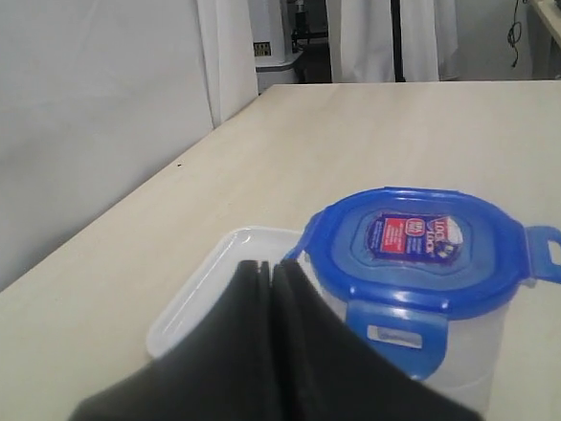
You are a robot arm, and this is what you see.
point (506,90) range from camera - 796 millimetres.
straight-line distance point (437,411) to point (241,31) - 888 millimetres.
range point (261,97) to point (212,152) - 276 millimetres.
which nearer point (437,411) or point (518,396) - Point (437,411).
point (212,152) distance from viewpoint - 731 millimetres.
